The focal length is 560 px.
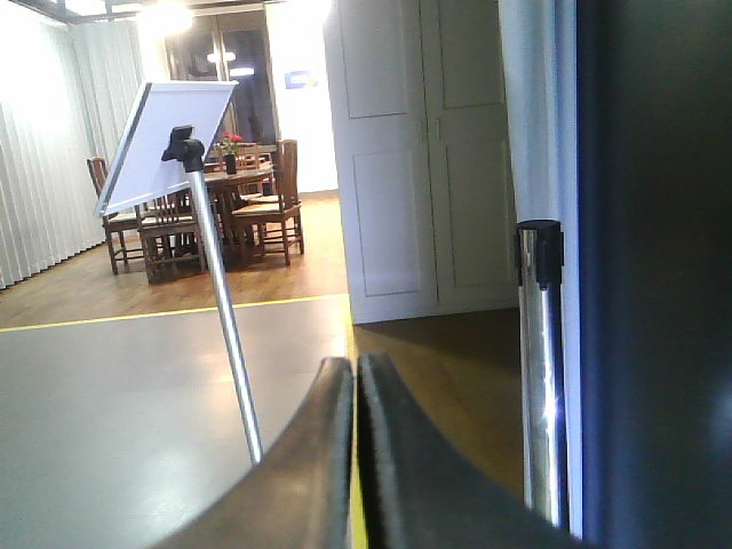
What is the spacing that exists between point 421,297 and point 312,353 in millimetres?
675

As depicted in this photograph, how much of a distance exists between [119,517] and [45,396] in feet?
3.283

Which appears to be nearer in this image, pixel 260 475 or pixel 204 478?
pixel 260 475

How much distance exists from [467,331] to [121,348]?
1748mm

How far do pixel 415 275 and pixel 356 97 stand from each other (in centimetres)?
95.0

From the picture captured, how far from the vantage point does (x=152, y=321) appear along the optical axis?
10.523ft

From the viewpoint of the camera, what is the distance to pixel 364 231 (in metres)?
2.931

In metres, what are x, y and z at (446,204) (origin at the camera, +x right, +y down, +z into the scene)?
(0.487, -0.241, 2.850)

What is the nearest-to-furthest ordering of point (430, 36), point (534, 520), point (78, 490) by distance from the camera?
point (534, 520) → point (78, 490) → point (430, 36)

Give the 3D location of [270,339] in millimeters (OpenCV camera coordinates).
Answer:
(-409, 447, 2876)

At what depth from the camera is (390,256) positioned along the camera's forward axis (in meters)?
2.946

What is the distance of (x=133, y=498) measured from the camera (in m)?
1.717

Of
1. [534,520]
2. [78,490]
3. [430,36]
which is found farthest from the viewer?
[430,36]

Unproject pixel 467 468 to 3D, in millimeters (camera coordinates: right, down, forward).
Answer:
(16, 29, 75)

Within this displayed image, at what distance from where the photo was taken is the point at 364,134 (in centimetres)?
276.4

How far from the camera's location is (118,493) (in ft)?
5.708

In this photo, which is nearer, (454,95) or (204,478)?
(204,478)

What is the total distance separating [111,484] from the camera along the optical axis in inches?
70.37

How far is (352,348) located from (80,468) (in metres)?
1.253

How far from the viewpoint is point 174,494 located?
1718mm

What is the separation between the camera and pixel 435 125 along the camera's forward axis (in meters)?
2.728

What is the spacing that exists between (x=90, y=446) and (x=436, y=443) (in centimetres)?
223.7

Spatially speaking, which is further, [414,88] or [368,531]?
[414,88]
